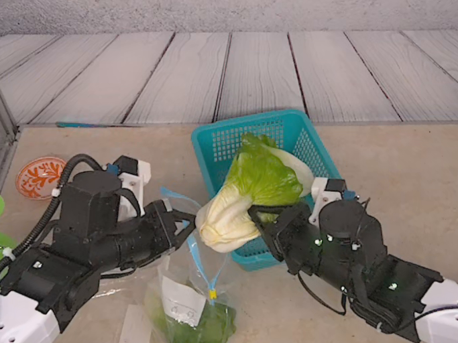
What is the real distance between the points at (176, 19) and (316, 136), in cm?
38.6
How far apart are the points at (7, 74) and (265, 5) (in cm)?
60.5
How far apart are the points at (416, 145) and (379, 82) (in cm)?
17.9
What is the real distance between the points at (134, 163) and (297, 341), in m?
0.447
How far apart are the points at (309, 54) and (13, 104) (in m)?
0.713
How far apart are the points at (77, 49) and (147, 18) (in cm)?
17.9
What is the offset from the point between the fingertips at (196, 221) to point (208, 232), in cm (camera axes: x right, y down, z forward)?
1.9, 1.2, -3.3
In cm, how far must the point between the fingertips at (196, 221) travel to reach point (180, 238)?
6.0
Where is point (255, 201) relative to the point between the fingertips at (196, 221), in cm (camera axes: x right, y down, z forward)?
8.8, -2.8, 2.6
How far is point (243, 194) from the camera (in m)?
0.762
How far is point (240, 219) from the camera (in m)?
0.734
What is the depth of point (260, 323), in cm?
91.5
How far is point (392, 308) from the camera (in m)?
0.566
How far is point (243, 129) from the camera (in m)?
1.121
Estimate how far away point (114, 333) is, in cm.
89.6
